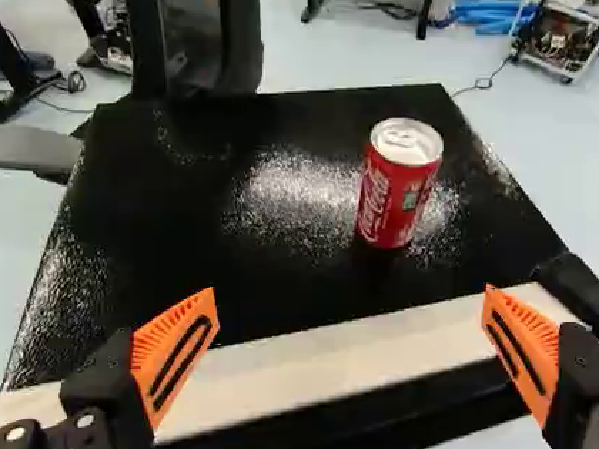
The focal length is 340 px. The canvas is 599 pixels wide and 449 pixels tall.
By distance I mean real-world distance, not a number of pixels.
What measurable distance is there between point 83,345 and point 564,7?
109.01 inches

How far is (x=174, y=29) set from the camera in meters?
0.564

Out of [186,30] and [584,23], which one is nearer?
[186,30]

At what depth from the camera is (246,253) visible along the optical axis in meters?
0.316

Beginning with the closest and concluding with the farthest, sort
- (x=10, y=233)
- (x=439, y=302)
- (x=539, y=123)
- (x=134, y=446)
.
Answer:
(x=134, y=446) < (x=439, y=302) < (x=10, y=233) < (x=539, y=123)

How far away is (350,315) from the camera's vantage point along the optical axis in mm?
271

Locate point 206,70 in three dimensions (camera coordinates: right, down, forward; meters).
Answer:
(-0.166, -0.280, 0.649)

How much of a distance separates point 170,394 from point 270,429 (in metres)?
0.109

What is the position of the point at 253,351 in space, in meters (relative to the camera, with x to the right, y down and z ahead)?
(-0.032, 0.092, 0.255)

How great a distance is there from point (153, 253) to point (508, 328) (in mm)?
284

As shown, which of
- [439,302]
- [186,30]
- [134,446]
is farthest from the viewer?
[186,30]

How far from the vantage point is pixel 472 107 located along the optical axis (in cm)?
192.1

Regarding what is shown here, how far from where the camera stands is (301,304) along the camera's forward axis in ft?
0.920

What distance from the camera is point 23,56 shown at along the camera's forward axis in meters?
1.833

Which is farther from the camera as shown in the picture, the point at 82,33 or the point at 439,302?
the point at 82,33

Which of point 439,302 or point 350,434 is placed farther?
point 439,302

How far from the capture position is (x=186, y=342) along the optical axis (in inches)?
6.33

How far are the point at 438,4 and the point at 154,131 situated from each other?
9.469ft

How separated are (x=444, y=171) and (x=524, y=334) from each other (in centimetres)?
27.8

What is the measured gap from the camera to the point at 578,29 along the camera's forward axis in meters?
1.891

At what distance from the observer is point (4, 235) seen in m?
1.358

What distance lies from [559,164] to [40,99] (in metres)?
2.696

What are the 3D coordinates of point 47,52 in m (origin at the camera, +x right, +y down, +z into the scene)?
(-1.507, -1.045, 2.261)
